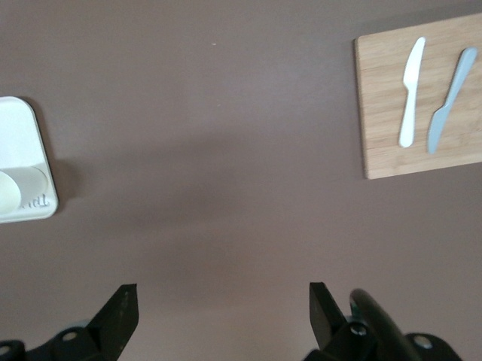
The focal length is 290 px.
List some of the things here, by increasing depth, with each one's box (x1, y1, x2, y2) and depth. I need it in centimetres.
white cup: [0, 167, 47, 214]; 45.7 cm
white plastic knife: [428, 47, 477, 154]; 46.7 cm
wooden cutting board: [355, 14, 482, 179]; 47.4 cm
white plastic knife: [398, 37, 426, 147]; 47.8 cm
white tray: [0, 96, 58, 223]; 51.6 cm

